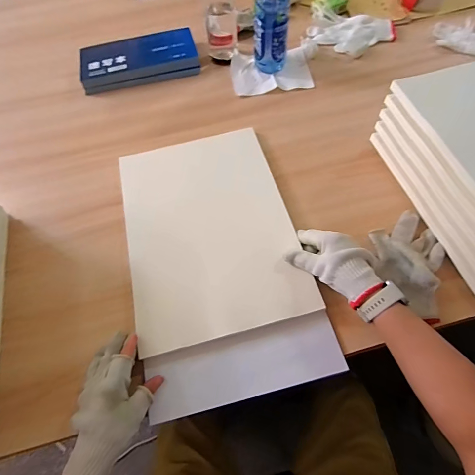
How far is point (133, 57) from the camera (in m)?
0.717
